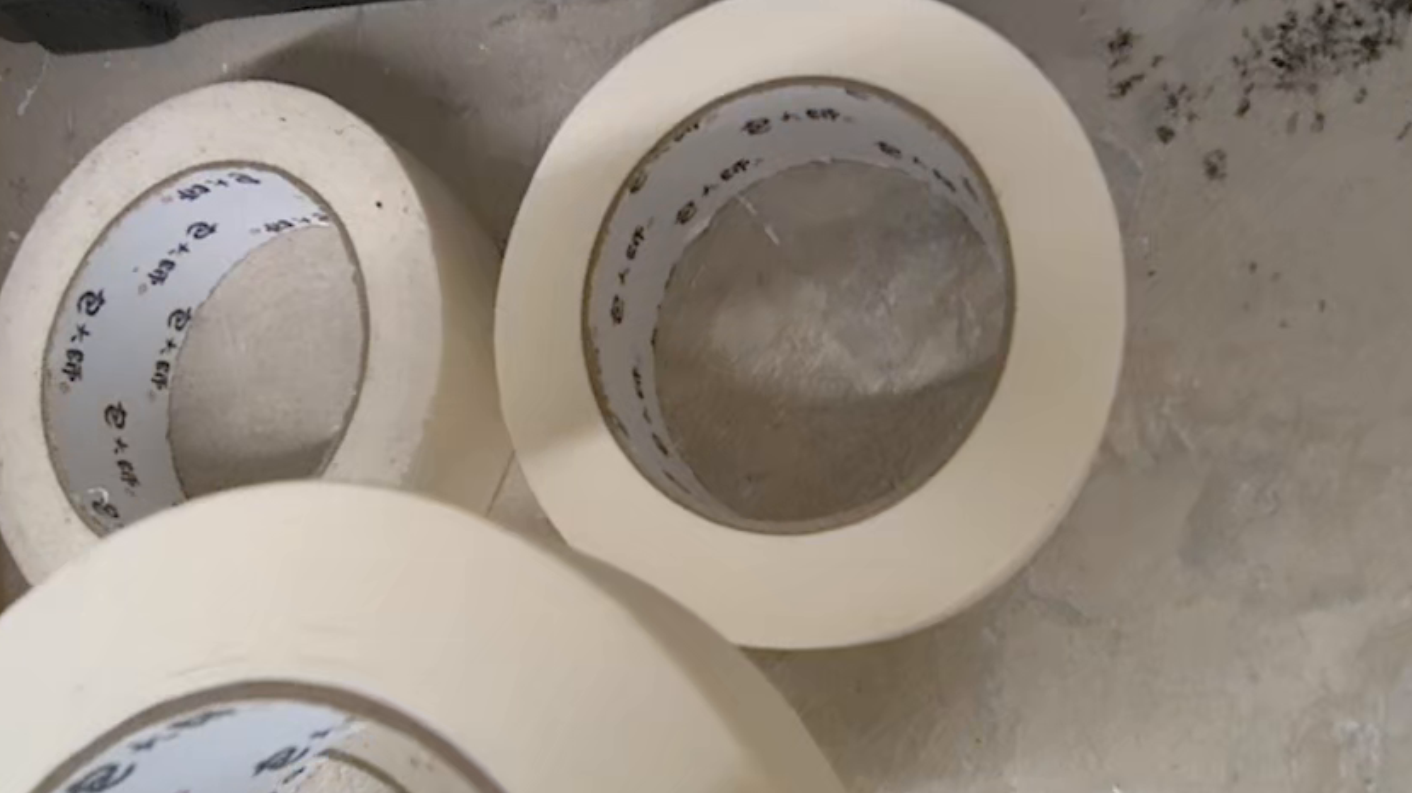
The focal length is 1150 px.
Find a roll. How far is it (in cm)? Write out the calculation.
Location: (811, 72)
Edges: (548, 151), (1089, 467)
Size in pixels = √((1089 − 548)² + (467 − 151)²) = 627 px
Physical size ≈ 11.6 cm
Distance from the camera = focal length × physical size ÷ size in pixels = 1150 × 11.6 ÷ 627 = 21.3 cm
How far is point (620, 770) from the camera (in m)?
0.096
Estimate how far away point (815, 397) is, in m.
0.242
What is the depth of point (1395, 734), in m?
0.203
